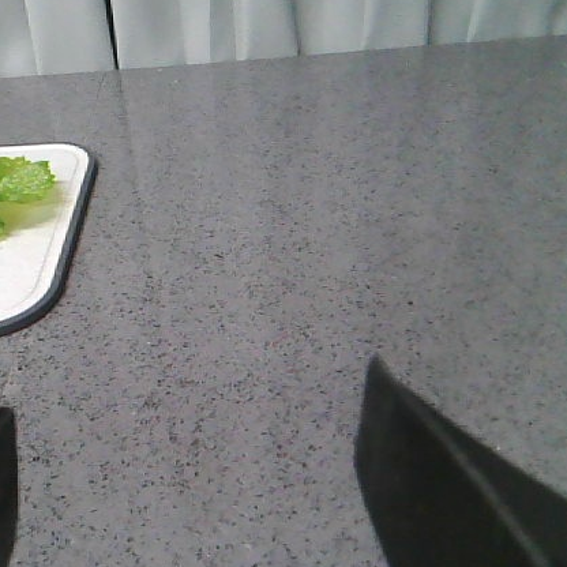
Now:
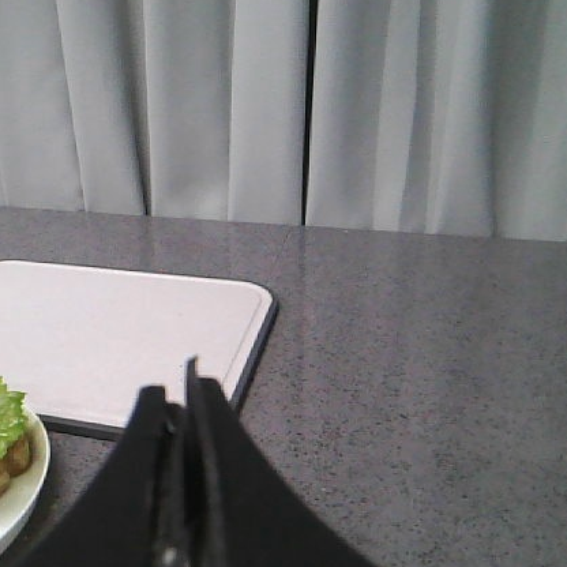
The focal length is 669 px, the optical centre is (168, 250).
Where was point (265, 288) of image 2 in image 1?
[81, 147]
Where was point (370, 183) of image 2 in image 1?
[175, 14]
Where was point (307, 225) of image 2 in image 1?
[120, 69]
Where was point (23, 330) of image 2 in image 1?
out of view
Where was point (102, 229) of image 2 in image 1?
out of view
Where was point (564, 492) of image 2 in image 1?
[357, 299]
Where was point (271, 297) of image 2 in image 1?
[88, 156]
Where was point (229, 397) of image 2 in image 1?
[51, 274]
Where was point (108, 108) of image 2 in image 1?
out of view
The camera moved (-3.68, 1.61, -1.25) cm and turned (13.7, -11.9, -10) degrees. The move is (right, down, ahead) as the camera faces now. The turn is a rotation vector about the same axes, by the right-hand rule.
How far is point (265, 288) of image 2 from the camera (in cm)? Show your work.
Match in image 1: (81, 147)
Lens distortion: small
Corrected for the turn = (81, 147) rotated by (-13.7, 11.9, 10) degrees = (226, 307)
Parallax in x = 226 - 265 = -39 px
Pixels from centre = 226 - 168 = 58 px
Depth = (focal length * move right - pixels from centre * move ahead) / parallax = (669 * (-3.68) - 58 * (-1.25)) / (-39) = (-2461.92 - (-72.5)) / (-39) = -2389.42 / (-39) = 61.3 cm
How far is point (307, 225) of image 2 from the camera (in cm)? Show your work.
Match in image 1: (120, 69)
Lens distortion: small
Corrected for the turn = (120, 69) rotated by (-13.7, 11.9, 10) degrees = (277, 239)
Parallax in x = 277 - 307 = -30 px
Pixels from centre = 277 - 168 = 109 px
Depth = (focal length * move right - pixels from centre * move ahead) / parallax = (669 * (-3.68) - 109 * (-1.25)) / (-30) = (-2461.92 - (-136.25)) / (-30) = -2325.67 / (-30) = 77.5 cm
